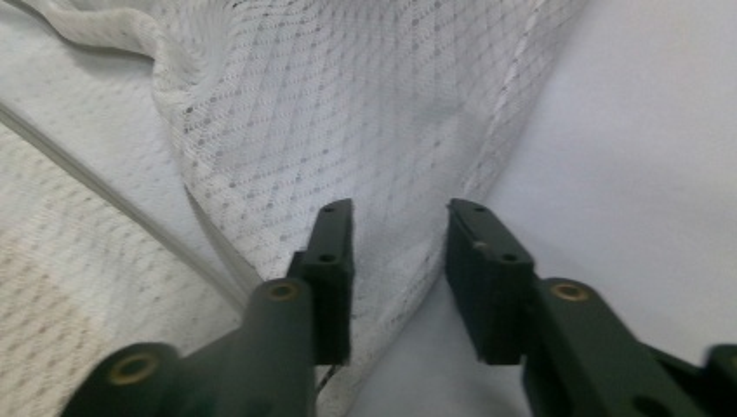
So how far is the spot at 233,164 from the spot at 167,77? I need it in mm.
61

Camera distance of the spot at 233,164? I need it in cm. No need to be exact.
15

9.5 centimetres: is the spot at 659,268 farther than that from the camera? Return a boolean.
true

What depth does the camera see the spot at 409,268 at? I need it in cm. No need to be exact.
12

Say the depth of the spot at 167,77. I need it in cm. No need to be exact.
17

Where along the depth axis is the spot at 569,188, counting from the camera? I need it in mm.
137

